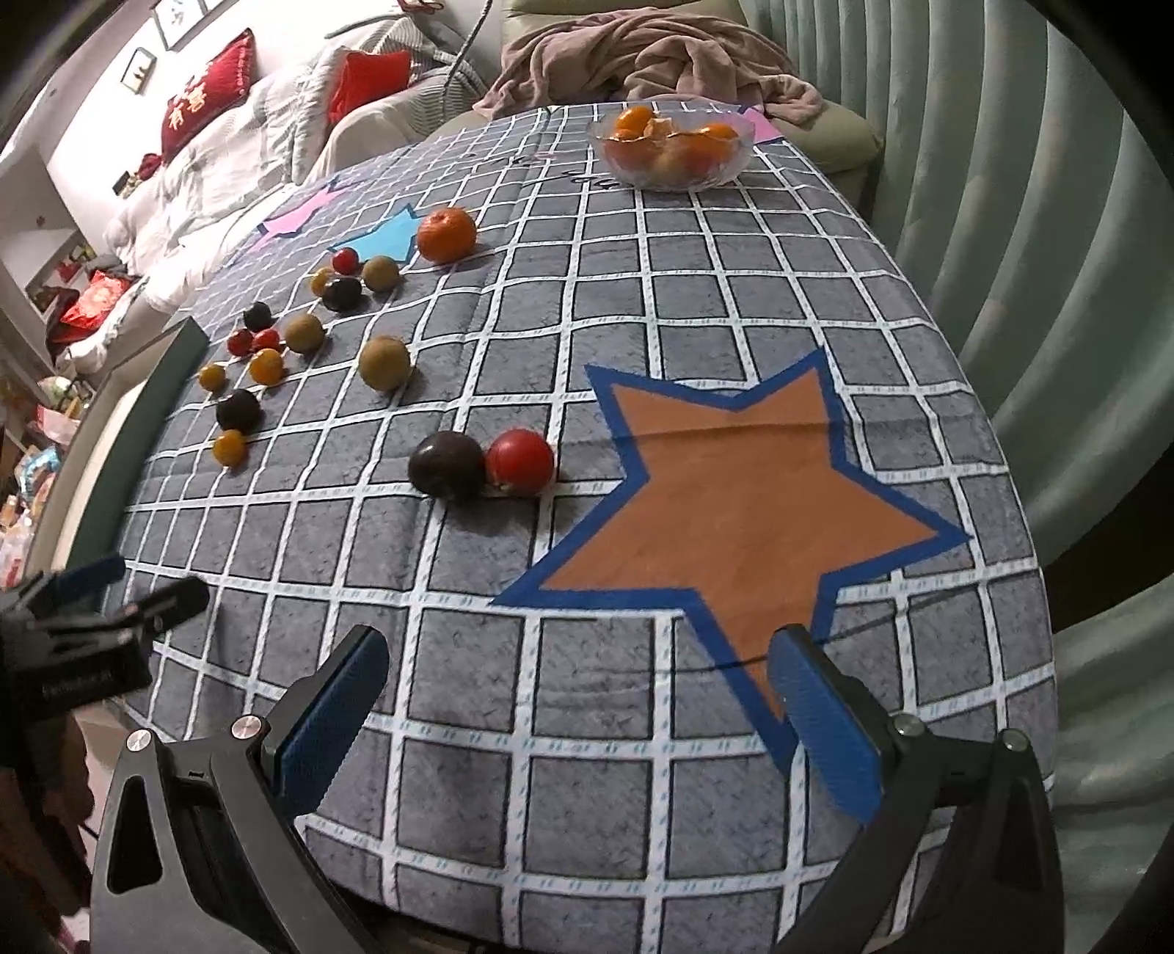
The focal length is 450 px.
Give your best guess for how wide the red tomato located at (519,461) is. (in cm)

Approximately 2 centimetres

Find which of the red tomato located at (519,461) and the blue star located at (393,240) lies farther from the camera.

The blue star

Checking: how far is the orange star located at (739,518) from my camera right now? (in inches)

Approximately 6 inches

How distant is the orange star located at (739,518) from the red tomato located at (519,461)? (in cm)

Approximately 7 centimetres

